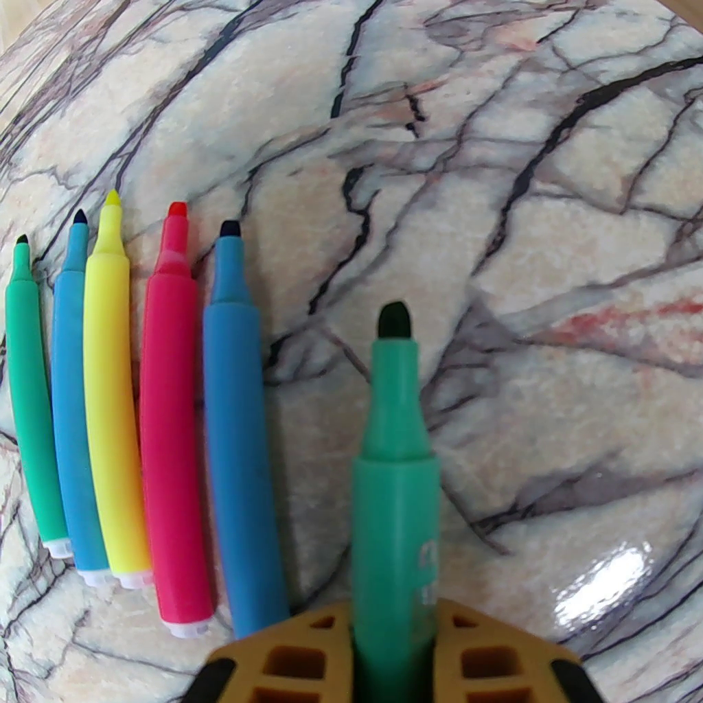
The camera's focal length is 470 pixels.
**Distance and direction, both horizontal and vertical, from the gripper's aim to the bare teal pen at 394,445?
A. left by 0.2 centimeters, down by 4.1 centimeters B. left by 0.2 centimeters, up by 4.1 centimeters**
B

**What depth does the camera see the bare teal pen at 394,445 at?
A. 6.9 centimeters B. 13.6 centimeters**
A

